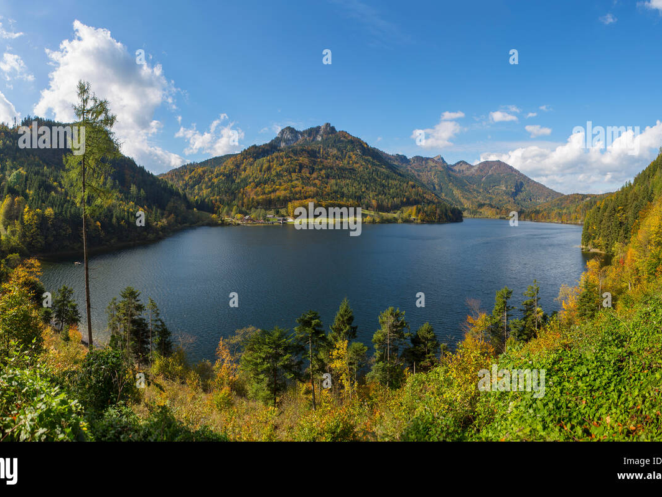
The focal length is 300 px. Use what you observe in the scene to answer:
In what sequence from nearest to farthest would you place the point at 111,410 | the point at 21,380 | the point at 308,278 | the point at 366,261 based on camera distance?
the point at 21,380 → the point at 111,410 → the point at 308,278 → the point at 366,261

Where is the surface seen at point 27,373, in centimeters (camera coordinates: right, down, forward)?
(-604, 248, 589)

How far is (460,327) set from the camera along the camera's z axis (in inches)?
1466

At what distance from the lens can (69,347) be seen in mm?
22032

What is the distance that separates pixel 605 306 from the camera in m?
31.5

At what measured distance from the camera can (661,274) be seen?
3015 centimetres

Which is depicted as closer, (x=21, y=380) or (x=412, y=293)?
(x=21, y=380)

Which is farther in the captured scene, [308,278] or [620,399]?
[308,278]

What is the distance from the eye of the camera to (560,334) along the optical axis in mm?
22648

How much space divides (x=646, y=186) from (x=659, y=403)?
104376 millimetres

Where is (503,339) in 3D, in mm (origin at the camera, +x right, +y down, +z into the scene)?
(18191, 9597, 31971)

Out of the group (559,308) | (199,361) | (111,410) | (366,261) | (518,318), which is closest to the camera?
(111,410)

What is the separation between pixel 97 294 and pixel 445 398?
185 ft

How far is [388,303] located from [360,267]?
2501cm

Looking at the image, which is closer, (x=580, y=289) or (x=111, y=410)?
(x=111, y=410)

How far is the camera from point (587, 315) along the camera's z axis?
99.5 ft

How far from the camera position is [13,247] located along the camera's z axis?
2744 inches

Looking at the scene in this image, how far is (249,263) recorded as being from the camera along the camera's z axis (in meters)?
74.5

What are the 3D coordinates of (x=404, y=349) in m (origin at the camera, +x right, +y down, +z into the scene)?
(6.99, 9.76, 29.01)

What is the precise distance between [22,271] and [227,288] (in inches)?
1027

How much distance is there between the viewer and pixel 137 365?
91.2 ft

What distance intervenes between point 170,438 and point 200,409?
11.0 m

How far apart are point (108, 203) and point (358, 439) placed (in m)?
16.0
